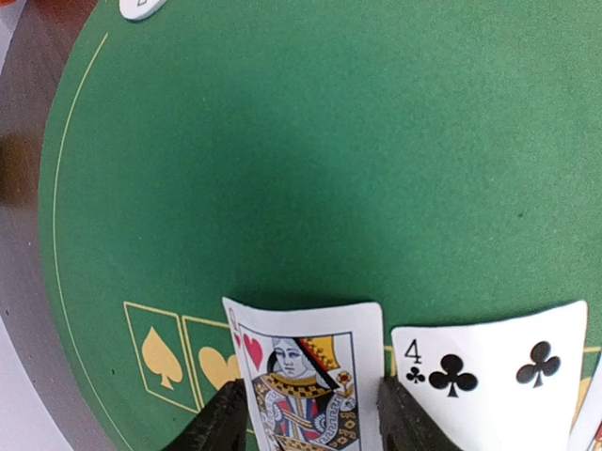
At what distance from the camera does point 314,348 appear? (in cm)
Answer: 9.4 cm
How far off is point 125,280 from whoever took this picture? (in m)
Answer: 0.137 m
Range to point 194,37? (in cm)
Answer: 10.0 cm
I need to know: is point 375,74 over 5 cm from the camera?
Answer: yes
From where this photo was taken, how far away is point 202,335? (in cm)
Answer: 12.0 cm
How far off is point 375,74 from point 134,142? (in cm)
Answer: 10.3 cm
